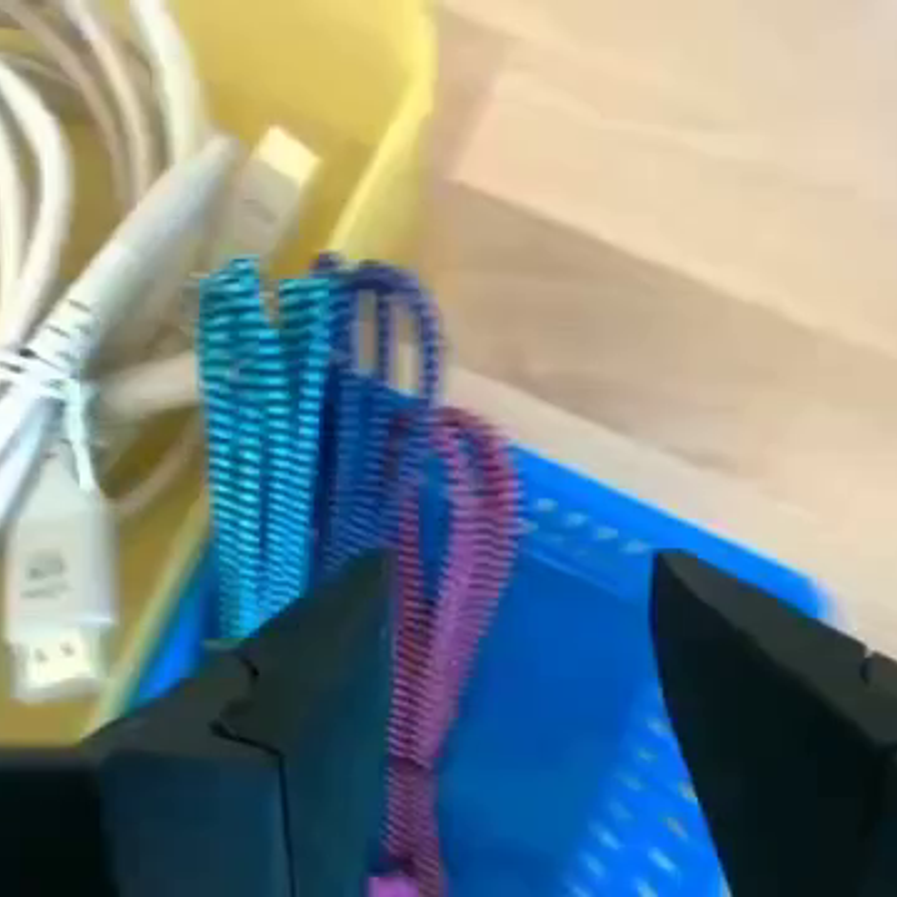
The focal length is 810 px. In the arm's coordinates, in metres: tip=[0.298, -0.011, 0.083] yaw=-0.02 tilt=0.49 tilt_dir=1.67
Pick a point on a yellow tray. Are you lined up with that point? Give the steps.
Yellow tray: pixel (317, 66)
Going straight down, the gripper lands at: (519, 565)
Offset right in the image ≈ -0.055 m
Offset up in the image ≈ 0.138 m
Image right, in the arm's axes = (cos(yaw), sin(yaw)) = (cos(-0.02), sin(-0.02)) = (1.000, -0.020)
Image up, in the arm's axes = (-sin(yaw), cos(yaw)) = (0.020, 1.000)
Move = offset right * image right + offset up * image up = -0.055 * (1.000, -0.020) + 0.138 * (0.020, 1.000) = (-0.052, 0.139) m
Goal = tip + move = (0.298, -0.011) + (-0.052, 0.139) = (0.246, 0.128) m
Distance to move = sqrt((-0.052)^2 + 0.139^2) = 0.148 m
Lined up (within 0.02 m)? 0.148 >= 0.02, so no
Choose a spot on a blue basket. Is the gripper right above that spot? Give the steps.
Blue basket: pixel (571, 813)
Going straight down, the gripper lands at: (519, 565)
Offset right in the image ≈ 0.011 m
Offset up in the image ≈ -0.056 m
Image right, in the arm's axes = (cos(yaw), sin(yaw)) = (cos(-0.02), sin(-0.02)) = (1.000, -0.020)
Image up, in the arm's axes = (-sin(yaw), cos(yaw)) = (0.020, 1.000)
Move = offset right * image right + offset up * image up = 0.011 * (1.000, -0.020) + (-0.056) * (0.020, 1.000) = (0.010, -0.056) m
Goal = tip + move = (0.298, -0.011) + (0.010, -0.056) = (0.308, -0.067) m
Distance to move = sqrt(0.010^2 + (-0.056)^2) = 0.057 m
Lined up (within 0.02 m)? 0.057 >= 0.02, so no
